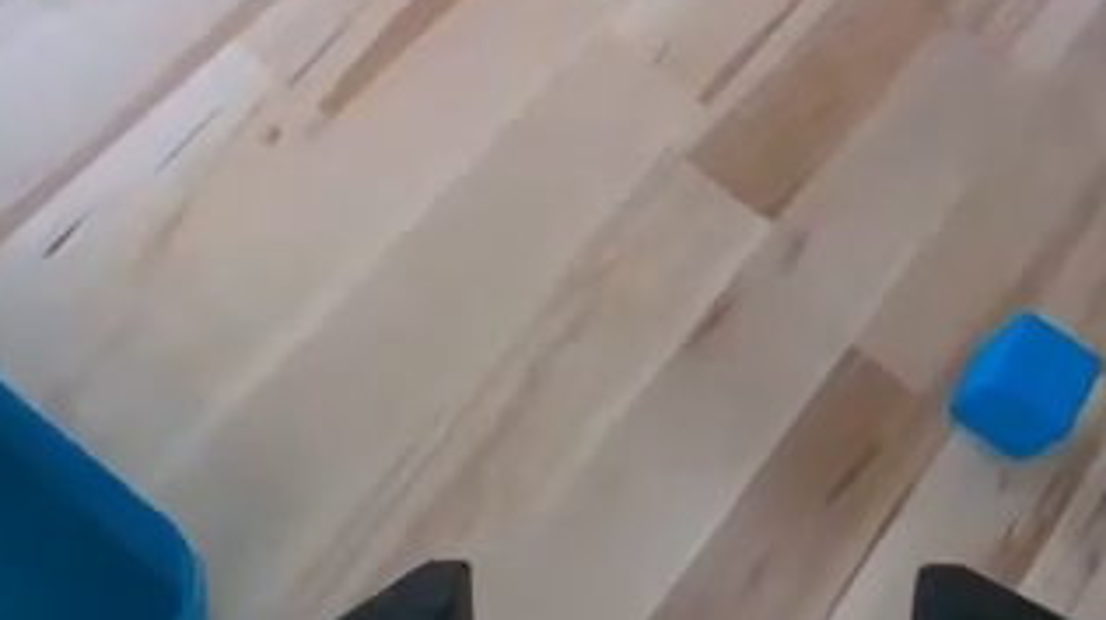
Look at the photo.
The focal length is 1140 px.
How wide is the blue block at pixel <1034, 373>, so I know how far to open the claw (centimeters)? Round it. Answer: about 3 cm
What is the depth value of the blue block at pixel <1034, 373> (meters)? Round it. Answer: about 0.35 m
